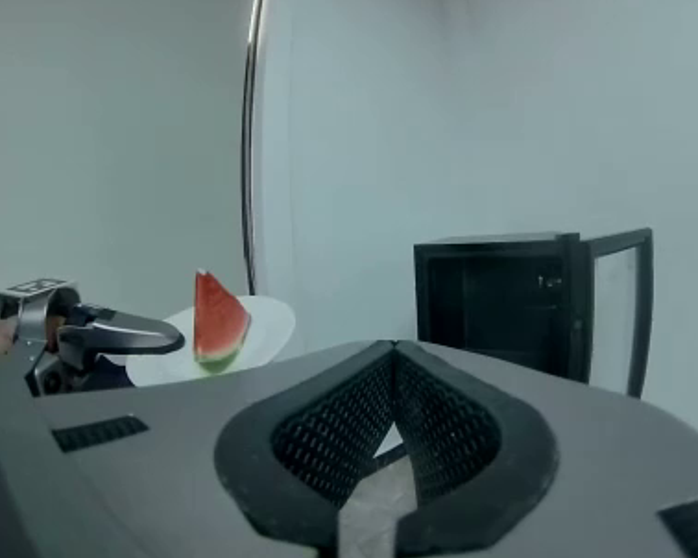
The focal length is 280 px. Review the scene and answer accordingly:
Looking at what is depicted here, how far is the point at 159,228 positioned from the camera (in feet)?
2.951

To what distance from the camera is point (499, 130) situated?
1.115 meters

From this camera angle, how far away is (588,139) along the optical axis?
0.790m

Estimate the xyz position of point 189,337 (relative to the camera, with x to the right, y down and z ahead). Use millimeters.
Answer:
(-146, 57, 251)

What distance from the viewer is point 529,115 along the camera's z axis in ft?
3.188

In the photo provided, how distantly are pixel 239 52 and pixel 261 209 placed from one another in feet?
2.271

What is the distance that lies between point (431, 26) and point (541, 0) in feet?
2.138

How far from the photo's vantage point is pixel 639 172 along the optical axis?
657 millimetres

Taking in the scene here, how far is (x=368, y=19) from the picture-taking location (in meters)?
0.978

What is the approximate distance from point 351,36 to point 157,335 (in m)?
1.358

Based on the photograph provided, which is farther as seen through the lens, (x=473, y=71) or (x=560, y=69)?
(x=473, y=71)

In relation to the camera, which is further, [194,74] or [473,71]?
[473,71]

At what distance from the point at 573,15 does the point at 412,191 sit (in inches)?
44.95

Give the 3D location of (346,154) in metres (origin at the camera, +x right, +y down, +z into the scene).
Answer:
(-0.020, -0.486, 1.025)

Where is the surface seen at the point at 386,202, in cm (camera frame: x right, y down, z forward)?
(15.5, -31.7, 112.4)

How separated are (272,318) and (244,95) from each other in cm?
105.7

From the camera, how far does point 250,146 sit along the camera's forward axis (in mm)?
953

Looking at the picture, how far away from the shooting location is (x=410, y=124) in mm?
1140

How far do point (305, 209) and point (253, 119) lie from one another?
39.4cm

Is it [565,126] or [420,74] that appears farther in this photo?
[420,74]

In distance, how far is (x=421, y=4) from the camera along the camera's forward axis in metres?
1.093
